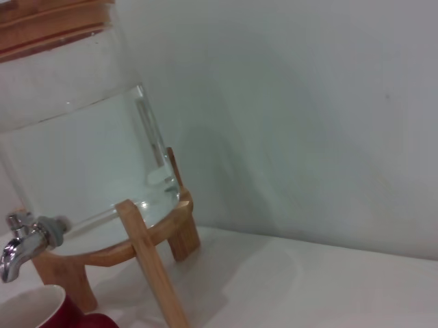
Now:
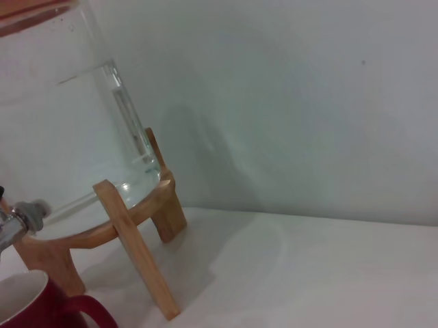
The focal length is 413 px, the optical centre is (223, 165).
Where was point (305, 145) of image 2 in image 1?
[324, 172]
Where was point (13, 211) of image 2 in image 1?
[35, 225]
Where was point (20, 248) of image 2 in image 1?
[38, 262]
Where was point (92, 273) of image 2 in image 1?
[103, 289]
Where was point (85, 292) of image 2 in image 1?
[98, 309]
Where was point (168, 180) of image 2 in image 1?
[187, 201]
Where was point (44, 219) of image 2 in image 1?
[64, 235]
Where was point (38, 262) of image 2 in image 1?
[54, 277]
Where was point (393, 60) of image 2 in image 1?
[418, 95]
